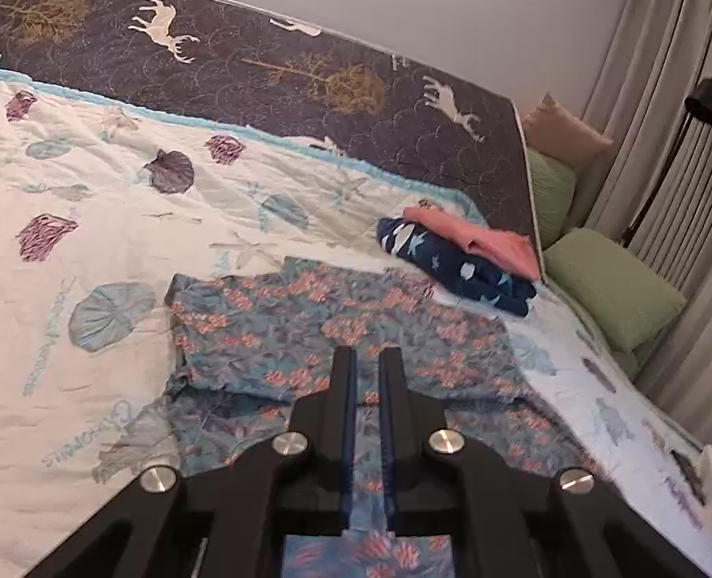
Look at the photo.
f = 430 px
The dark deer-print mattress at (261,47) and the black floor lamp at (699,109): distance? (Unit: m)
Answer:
1.428
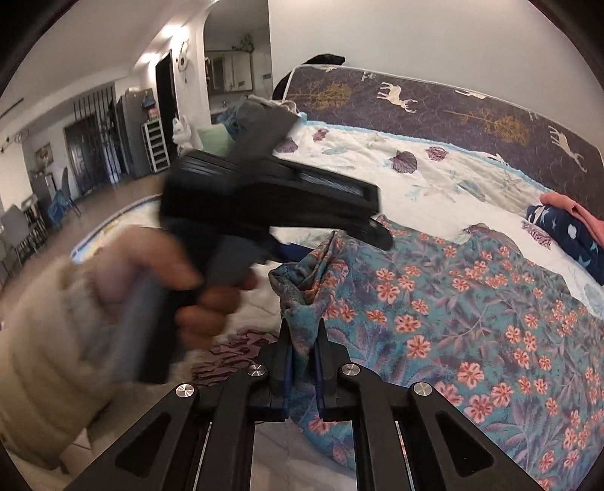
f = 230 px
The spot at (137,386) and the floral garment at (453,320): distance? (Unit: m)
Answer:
0.280
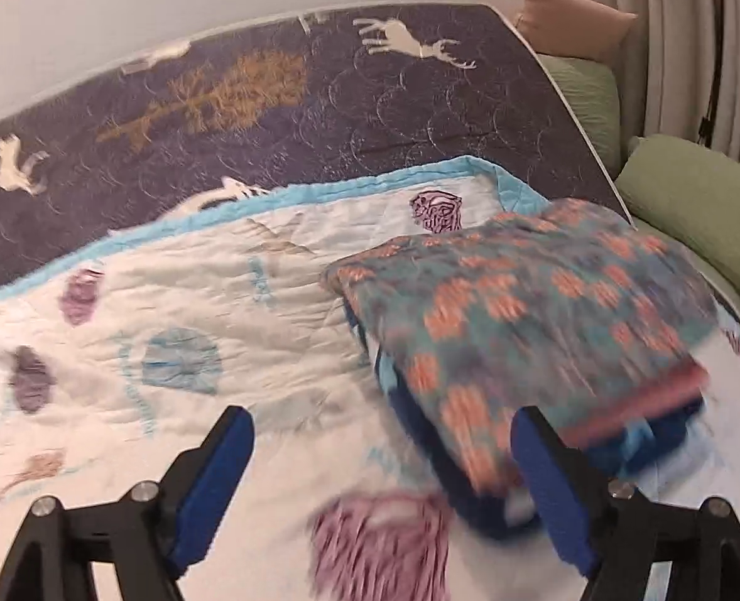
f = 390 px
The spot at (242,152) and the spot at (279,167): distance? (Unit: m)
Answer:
0.082
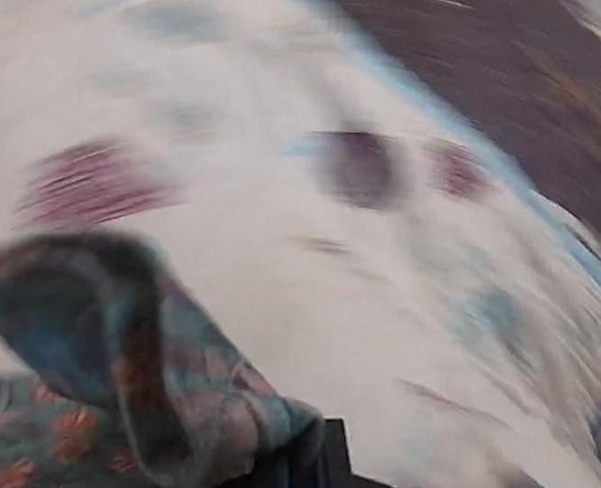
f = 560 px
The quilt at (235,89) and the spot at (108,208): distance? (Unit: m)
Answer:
0.294
